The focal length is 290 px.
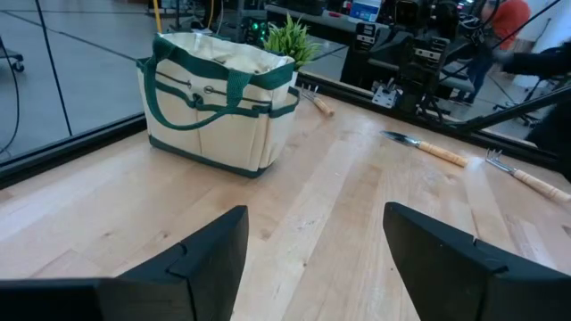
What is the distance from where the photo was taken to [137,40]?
150.86 inches

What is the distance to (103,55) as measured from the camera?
10.138 feet

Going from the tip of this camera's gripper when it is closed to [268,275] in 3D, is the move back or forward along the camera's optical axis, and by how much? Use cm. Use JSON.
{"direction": "forward", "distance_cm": 15.5}

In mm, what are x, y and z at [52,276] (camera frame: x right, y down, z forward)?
(-185, 89, 224)

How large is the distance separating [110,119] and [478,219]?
225.2cm

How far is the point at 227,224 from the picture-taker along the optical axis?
0.086 m

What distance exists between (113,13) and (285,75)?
19.596 ft

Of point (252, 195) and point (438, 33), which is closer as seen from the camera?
point (252, 195)

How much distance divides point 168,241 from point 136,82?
111.41 inches

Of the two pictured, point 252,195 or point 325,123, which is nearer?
point 252,195

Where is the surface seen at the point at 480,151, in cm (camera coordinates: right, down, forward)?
(43.1, -2.8, 64.0)

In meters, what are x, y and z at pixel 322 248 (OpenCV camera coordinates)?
(0.037, 0.090, 0.306)

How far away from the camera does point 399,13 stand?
525mm

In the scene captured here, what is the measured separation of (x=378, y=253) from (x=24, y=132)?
2186 millimetres

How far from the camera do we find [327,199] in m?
0.381

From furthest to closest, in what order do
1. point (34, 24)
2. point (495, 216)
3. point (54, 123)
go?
1. point (34, 24)
2. point (54, 123)
3. point (495, 216)

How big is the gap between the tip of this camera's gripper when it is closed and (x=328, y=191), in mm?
292

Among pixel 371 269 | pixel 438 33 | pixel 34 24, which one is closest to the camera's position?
pixel 371 269

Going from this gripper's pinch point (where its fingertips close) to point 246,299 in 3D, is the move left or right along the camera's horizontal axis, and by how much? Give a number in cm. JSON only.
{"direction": "left", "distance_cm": 4.5}

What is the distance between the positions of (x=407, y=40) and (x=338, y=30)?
543mm

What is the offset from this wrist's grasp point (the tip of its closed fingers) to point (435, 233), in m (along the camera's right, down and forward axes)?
(0.030, 0.000, -0.032)

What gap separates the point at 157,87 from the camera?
0.324 metres

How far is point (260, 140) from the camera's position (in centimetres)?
34.2

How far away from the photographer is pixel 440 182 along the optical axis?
0.481 metres

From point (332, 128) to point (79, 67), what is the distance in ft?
9.998

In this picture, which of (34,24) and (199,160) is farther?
(34,24)

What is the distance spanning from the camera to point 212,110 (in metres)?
0.316
